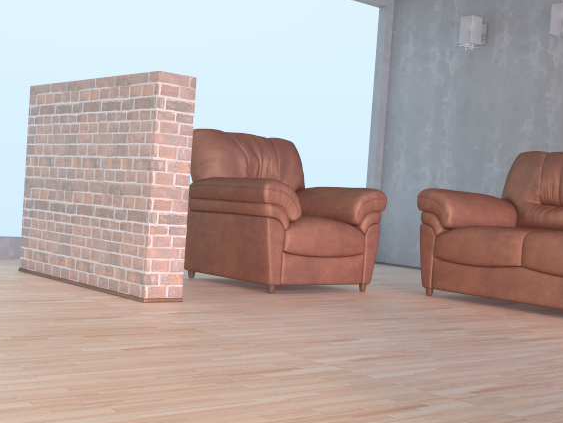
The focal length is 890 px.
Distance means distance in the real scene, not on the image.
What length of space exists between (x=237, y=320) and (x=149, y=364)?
1.08 metres

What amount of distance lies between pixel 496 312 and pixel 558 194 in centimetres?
116

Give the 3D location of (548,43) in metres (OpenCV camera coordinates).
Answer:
(2.06, -1.30, 6.75)

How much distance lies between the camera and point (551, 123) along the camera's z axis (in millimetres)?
6682

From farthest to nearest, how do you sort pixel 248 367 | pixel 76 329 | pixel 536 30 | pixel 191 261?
pixel 536 30
pixel 191 261
pixel 76 329
pixel 248 367

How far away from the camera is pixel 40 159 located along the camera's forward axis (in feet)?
16.6

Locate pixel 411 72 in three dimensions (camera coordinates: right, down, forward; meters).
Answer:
(1.16, -1.24, 7.87)

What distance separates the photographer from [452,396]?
243 cm

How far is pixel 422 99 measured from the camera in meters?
7.75

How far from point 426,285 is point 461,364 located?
2.35m

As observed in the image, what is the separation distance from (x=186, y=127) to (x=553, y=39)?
368cm

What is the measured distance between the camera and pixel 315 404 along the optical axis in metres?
2.24

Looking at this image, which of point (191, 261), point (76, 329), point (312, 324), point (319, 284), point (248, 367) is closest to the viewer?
point (248, 367)

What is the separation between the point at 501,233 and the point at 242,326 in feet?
6.40

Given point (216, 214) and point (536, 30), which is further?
point (536, 30)

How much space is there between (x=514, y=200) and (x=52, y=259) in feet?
9.36

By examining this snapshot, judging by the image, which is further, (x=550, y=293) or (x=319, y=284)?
(x=319, y=284)

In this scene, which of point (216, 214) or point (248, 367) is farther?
point (216, 214)

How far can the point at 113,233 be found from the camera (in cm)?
436

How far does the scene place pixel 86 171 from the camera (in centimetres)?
461

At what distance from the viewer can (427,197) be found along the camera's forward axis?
17.4 ft

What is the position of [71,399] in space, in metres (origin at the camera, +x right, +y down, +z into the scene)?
(-0.50, 0.45, 2.15)

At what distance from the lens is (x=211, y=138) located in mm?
5423
